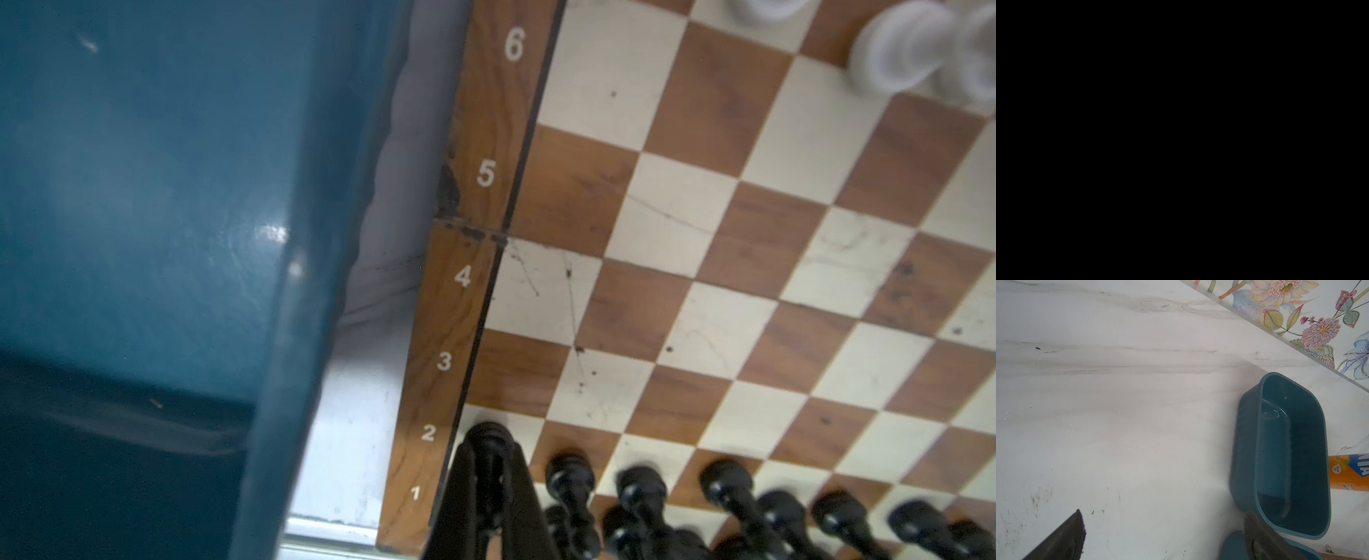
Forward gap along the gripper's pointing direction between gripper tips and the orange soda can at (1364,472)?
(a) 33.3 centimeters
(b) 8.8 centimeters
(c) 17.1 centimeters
c
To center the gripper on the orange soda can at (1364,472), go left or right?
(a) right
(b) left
a
